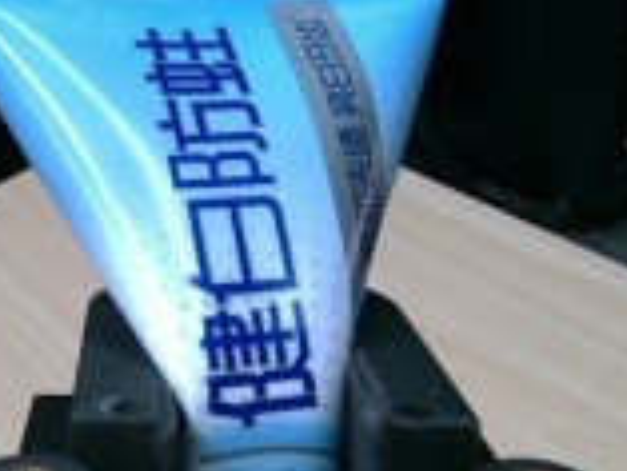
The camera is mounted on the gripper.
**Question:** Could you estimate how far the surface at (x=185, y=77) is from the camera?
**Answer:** 9.0 cm

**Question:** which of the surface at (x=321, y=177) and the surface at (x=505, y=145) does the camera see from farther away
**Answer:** the surface at (x=505, y=145)

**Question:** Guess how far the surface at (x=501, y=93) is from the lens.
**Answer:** 147.5 cm

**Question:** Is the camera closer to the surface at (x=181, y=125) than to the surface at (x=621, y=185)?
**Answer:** yes

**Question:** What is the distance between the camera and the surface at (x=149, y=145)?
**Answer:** 8.6 cm

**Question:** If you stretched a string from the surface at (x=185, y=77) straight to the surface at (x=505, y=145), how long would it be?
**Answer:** 146.7 cm

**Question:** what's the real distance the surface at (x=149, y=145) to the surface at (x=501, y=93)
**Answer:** 143.8 cm

